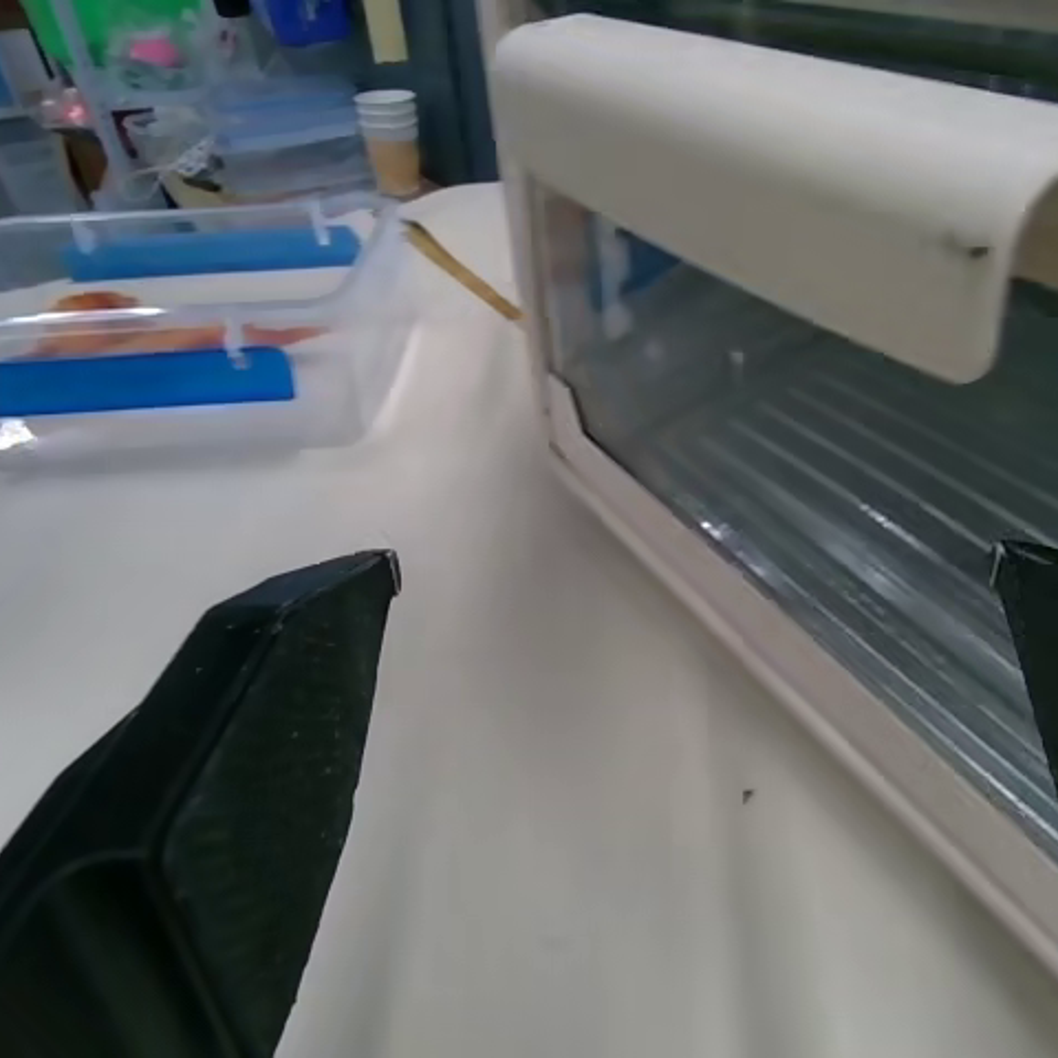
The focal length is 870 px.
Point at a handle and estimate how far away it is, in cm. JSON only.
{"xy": [827, 175], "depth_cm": 11.8}
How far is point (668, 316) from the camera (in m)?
0.29
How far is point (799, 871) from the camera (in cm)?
21.0
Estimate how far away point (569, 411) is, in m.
0.29
